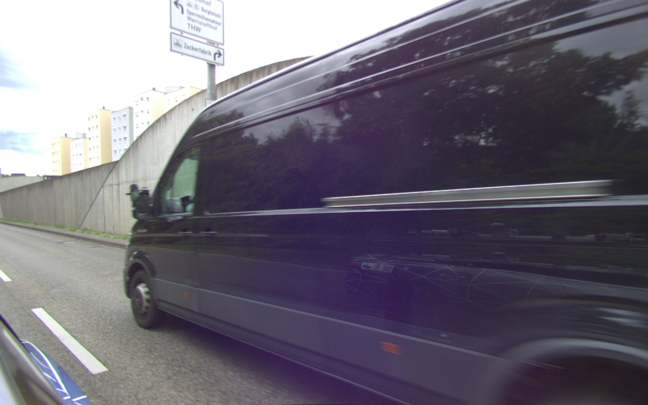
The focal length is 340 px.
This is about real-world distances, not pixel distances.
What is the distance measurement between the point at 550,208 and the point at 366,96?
117cm

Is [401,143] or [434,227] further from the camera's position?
[401,143]

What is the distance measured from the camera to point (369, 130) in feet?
6.70

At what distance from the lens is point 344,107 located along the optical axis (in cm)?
235

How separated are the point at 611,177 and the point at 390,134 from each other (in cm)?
102

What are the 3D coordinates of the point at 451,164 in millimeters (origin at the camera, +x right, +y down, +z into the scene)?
(686, -188, 1747)

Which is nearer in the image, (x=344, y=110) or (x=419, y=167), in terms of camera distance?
(x=419, y=167)

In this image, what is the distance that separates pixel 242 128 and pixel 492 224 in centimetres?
210

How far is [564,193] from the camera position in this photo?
1391mm

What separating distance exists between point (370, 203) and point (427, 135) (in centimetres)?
49

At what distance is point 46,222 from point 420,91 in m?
31.1

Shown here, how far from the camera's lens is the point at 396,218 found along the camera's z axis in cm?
186

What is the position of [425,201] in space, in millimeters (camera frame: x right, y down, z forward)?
(551, 1, 1753)

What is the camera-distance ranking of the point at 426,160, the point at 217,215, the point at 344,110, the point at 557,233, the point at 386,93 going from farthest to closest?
the point at 217,215, the point at 344,110, the point at 386,93, the point at 426,160, the point at 557,233

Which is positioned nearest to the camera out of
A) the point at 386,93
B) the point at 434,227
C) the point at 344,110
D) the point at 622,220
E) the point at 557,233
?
the point at 622,220

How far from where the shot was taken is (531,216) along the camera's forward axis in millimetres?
1442

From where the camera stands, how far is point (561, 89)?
57.0 inches

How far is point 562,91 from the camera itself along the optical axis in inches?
54.6

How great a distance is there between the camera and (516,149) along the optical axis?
152cm

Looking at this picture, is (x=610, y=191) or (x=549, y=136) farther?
(x=549, y=136)

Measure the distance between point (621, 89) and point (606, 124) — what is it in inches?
7.5

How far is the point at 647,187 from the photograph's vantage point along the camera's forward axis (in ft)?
4.03

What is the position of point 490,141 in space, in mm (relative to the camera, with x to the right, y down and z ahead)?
(831, -282, 1629)
